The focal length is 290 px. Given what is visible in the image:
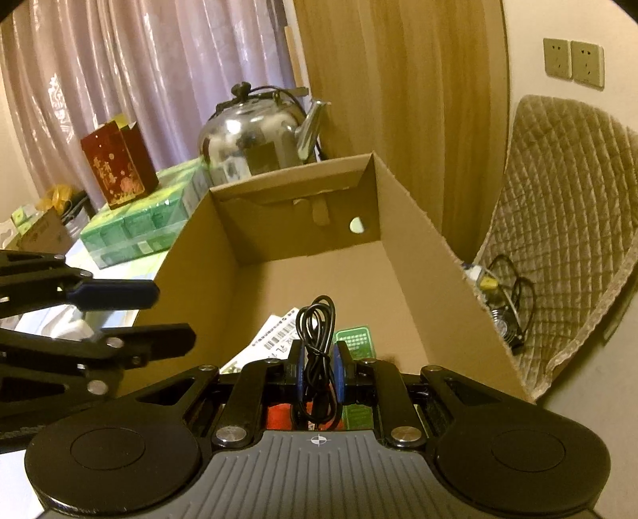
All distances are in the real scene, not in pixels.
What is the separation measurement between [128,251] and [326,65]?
0.538 meters

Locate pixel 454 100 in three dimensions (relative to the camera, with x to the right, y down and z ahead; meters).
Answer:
(0.315, -0.403, 0.546)

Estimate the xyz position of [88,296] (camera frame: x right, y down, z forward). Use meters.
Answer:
(-0.119, 0.011, 0.121)

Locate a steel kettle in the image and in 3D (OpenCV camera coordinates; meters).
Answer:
(259, 135), at (-0.098, -0.238, 0.461)

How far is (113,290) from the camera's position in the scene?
0.439 ft

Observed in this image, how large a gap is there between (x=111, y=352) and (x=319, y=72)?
2.007 ft

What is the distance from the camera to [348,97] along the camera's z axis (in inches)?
21.36

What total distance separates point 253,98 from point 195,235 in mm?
337

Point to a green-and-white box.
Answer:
(354,339)

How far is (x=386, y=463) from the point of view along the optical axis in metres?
0.046

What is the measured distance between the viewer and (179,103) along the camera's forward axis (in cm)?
116.3

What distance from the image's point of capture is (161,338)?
12.3 cm

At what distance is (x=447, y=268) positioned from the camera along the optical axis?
172 mm

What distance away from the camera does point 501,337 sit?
115 mm

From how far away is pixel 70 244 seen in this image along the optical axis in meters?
1.147

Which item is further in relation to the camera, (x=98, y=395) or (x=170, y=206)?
(x=170, y=206)

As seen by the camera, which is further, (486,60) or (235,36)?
(235,36)

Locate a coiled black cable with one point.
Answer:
(316,339)

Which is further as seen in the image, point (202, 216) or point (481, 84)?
point (481, 84)

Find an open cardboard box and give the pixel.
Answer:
(403, 223)

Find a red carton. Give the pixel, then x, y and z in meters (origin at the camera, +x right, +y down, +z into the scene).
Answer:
[119,168], at (-0.368, -0.200, 0.438)

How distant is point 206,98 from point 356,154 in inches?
40.19
